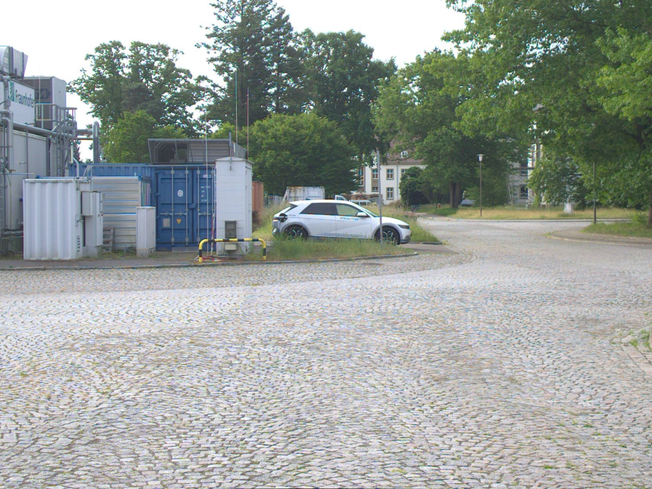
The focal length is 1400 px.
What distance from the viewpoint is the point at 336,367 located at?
45.0ft

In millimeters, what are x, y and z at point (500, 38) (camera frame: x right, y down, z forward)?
(7089, -8329, 56876)

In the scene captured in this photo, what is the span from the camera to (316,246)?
3776 cm

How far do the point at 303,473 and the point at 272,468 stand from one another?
233mm

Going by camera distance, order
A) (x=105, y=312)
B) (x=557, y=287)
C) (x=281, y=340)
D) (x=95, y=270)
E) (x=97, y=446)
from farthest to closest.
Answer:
1. (x=95, y=270)
2. (x=557, y=287)
3. (x=105, y=312)
4. (x=281, y=340)
5. (x=97, y=446)

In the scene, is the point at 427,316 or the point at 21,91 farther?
the point at 21,91

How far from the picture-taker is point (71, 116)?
44924 mm

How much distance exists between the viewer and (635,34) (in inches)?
1962

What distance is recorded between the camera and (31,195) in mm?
39213

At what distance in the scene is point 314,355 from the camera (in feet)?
47.7

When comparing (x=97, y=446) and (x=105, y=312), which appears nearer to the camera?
(x=97, y=446)

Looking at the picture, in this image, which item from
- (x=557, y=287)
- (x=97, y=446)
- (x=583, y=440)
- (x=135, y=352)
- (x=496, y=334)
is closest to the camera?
(x=97, y=446)

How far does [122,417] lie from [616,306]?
14282 mm

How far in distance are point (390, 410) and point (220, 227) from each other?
30.9m

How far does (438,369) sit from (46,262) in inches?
890

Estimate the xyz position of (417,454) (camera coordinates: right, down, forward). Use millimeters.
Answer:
(574, 1305, 8770)

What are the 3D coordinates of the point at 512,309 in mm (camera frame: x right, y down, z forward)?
(2909, 1000, 21857)

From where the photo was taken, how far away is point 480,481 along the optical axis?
7.98m

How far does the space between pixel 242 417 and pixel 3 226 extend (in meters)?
26.9

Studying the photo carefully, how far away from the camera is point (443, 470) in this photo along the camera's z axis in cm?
823

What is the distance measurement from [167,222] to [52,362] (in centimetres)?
2481

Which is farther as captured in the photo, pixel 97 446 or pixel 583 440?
pixel 583 440

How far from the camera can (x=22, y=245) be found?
37420 mm
